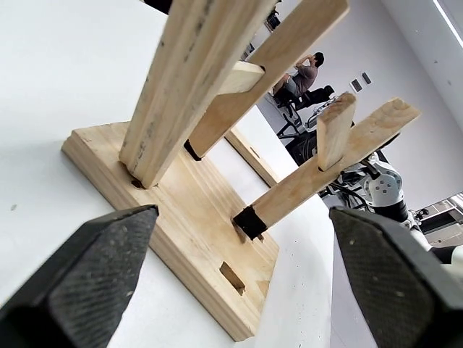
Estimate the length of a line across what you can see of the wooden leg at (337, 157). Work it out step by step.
Physical size ≈ 24.3 cm
Edge pixels: (241, 229), (409, 105)
Size in the image = √((409 − 241)² + (229 − 105)²) = 209 px
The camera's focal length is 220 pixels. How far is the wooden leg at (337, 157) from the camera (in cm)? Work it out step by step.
Depth = focal length × physical size / size in the image = 220 × 24.3 / 209 = 25.6 cm
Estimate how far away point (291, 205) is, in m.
0.270
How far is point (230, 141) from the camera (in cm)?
44.3
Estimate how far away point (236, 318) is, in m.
0.194
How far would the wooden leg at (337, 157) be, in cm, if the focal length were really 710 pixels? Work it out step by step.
Depth = focal length × physical size / size in the image = 710 × 24.3 / 209 = 82.6 cm
